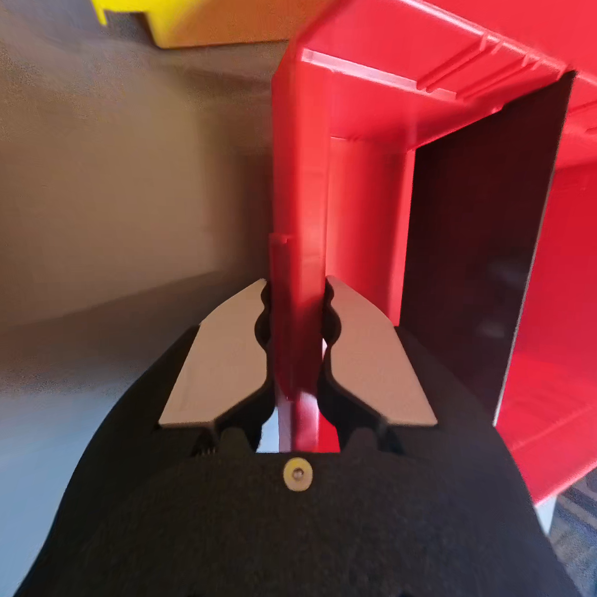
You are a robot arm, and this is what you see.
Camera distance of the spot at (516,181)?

Approximately 116 mm

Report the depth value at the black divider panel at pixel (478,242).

Approximately 133 mm

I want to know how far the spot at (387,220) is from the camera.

Approximately 168 mm

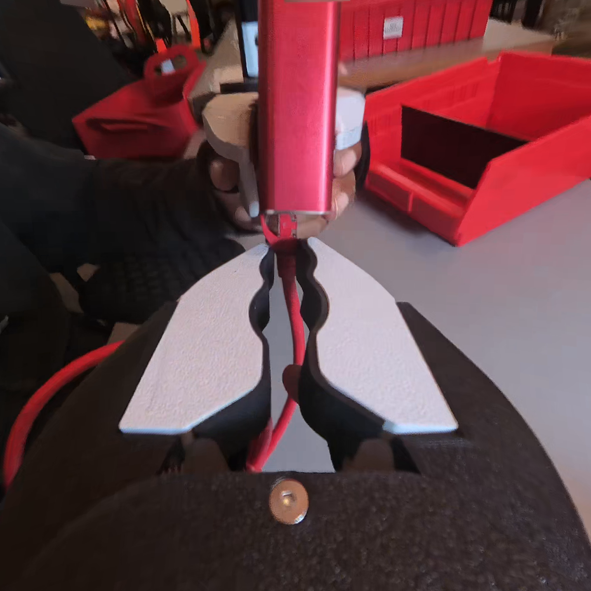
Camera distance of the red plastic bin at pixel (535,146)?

Approximately 280 mm

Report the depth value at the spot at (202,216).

Approximately 337 mm

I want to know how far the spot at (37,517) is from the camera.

Approximately 54 mm

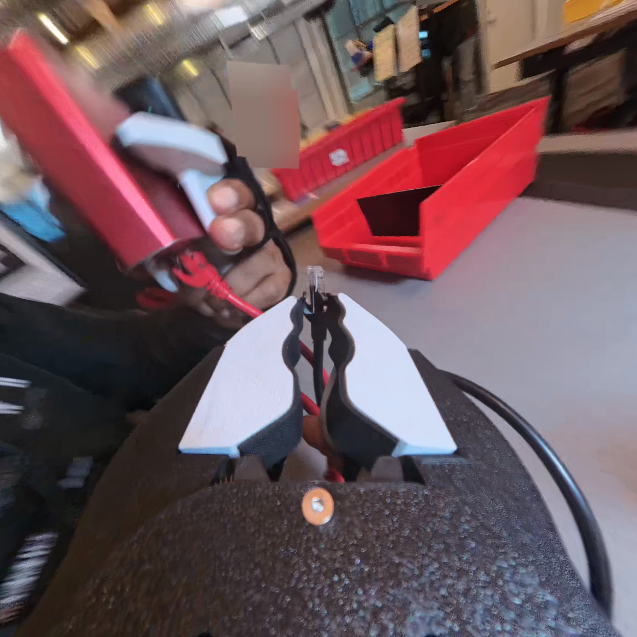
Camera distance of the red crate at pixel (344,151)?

Approximately 773 mm

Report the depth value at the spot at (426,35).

Approximately 2521 mm

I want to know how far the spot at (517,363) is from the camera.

Approximately 213 mm

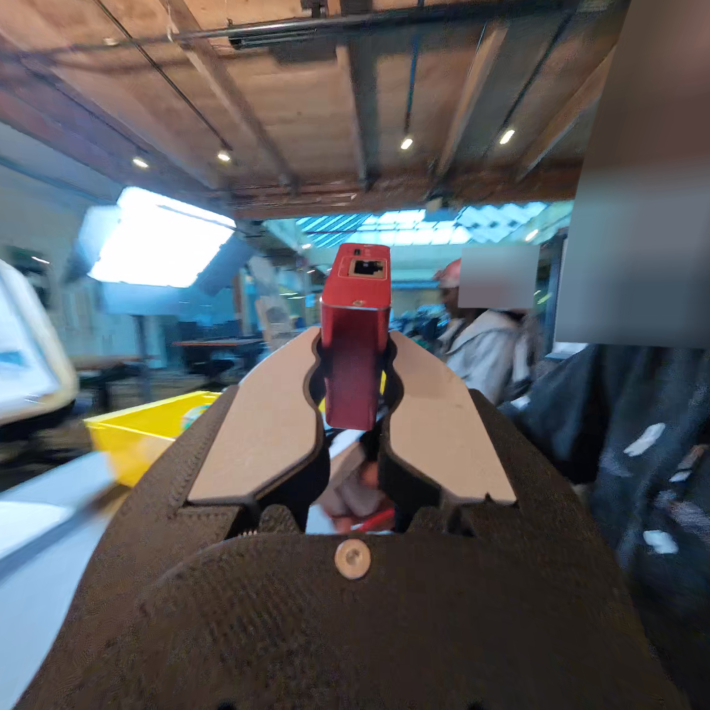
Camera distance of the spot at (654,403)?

Approximately 267 mm

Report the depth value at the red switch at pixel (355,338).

Approximately 110 mm

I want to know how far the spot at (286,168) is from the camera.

Approximately 4650 mm

